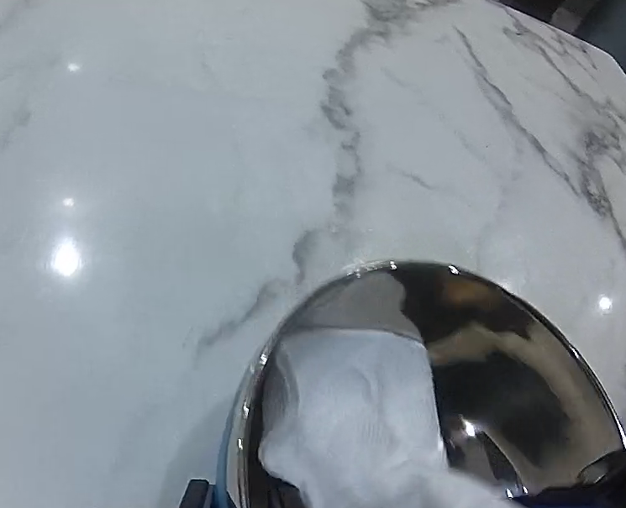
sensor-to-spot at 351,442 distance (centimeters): 15.0
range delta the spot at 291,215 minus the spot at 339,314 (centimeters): 9.4
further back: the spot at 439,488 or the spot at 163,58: spot at 163,58
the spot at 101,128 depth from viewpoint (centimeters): 24.6
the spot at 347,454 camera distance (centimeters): 14.8
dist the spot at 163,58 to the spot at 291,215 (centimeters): 10.4
